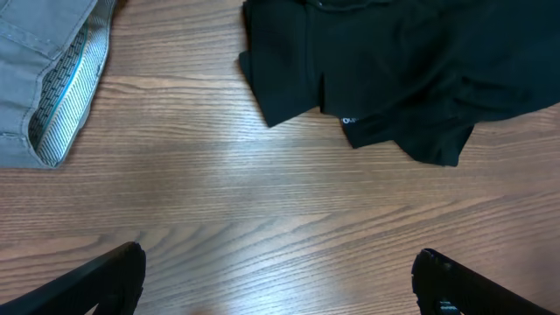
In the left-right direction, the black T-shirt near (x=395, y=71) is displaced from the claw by 14cm right.
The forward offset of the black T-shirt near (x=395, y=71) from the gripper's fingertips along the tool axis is 29cm.
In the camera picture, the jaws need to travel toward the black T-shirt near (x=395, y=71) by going up.
